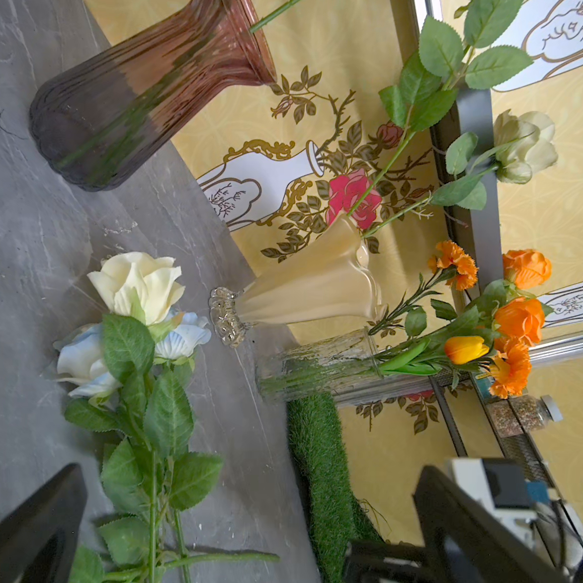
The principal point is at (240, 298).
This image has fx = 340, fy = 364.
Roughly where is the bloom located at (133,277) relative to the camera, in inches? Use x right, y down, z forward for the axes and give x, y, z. (-3.5, -0.4, 10.7)
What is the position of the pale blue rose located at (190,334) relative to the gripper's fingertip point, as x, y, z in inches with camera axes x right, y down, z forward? (-2.1, -0.5, 9.4)
